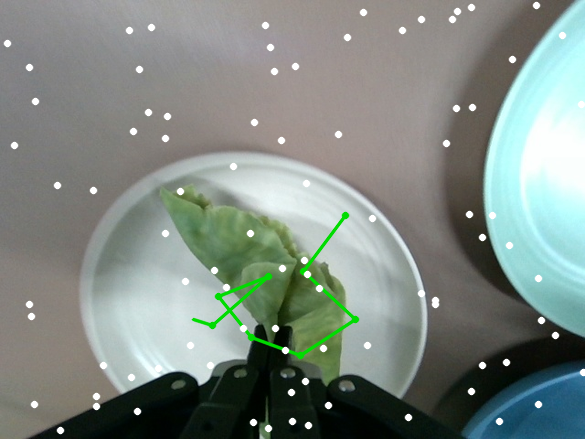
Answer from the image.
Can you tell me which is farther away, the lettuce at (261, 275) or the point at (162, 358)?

point at (162, 358)

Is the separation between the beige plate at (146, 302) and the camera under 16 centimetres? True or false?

False

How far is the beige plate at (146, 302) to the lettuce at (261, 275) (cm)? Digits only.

10.4

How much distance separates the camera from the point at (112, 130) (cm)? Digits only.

19.7

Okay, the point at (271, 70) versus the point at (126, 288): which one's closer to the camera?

point at (271, 70)

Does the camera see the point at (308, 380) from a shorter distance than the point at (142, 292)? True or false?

True

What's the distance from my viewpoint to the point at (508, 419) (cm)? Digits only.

22.5

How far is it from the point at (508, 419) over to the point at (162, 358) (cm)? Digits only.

22.5

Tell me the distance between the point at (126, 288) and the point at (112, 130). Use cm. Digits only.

9.2

